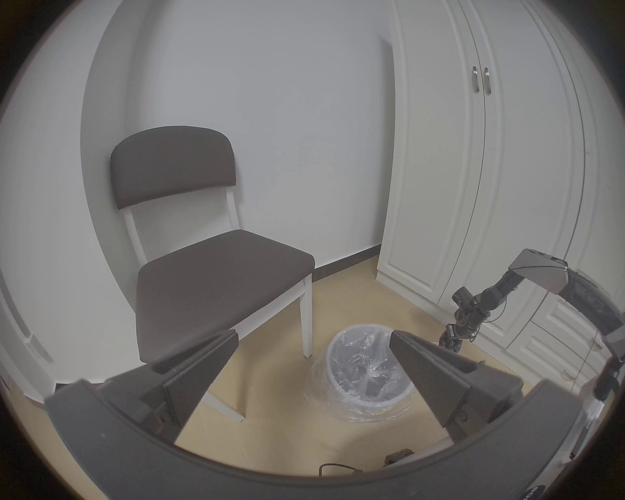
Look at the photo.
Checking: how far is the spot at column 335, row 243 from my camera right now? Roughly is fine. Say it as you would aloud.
one hundred centimetres
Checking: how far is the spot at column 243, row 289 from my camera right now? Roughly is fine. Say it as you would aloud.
twenty-nine centimetres
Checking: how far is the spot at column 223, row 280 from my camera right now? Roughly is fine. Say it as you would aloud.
thirty-one centimetres
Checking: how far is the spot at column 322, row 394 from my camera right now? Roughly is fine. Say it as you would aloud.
thirty-two centimetres
